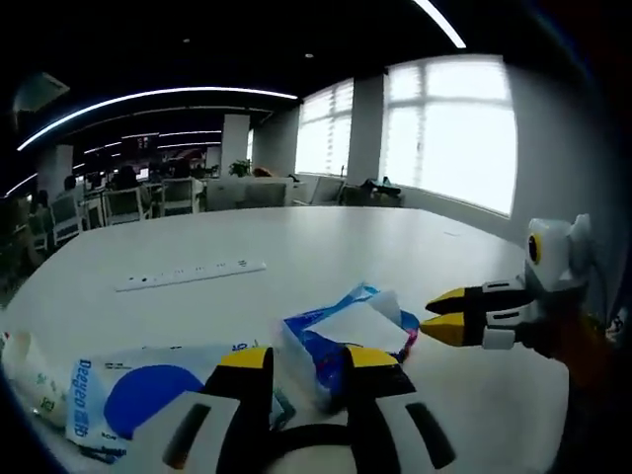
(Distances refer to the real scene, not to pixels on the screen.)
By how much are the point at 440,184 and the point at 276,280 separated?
197.3 cm

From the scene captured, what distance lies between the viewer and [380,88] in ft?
6.534

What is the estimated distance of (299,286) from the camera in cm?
34.6

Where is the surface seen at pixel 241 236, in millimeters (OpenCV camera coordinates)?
(-203, -35, 555)

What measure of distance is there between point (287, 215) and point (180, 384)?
0.782m

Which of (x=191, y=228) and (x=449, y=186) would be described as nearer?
(x=191, y=228)

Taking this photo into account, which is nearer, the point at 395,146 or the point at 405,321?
the point at 405,321

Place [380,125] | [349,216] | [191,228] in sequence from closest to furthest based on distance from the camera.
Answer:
[191,228]
[349,216]
[380,125]

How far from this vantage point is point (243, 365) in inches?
3.23

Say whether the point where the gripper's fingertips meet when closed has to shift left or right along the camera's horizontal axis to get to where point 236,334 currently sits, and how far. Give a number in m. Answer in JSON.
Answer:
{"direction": "left", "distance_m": 0.090}

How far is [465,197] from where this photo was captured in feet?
4.814

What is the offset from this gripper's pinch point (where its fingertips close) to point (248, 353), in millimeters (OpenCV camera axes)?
(-31, 2, -31)

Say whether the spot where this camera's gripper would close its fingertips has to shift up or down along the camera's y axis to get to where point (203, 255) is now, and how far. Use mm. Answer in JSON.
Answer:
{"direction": "up", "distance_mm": 37}

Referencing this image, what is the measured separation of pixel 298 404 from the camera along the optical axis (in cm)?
14.9

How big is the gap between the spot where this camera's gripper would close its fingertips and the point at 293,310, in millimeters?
164

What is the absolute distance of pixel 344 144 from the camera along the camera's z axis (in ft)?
9.188

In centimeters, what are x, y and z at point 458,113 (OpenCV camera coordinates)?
(136.0, -128.4, 128.8)

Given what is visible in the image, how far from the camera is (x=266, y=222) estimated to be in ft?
2.367

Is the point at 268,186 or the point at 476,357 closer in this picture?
the point at 476,357

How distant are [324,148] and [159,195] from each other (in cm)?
258.2

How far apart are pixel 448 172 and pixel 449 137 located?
35.6 cm

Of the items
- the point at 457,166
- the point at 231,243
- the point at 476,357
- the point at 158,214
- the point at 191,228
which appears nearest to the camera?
the point at 476,357

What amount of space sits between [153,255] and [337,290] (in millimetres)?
423

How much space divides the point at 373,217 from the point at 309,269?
670mm

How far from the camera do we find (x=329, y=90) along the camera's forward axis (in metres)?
2.884

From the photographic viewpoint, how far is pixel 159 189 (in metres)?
1.783

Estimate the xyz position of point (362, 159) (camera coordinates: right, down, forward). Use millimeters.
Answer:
(627, -1163, 2476)
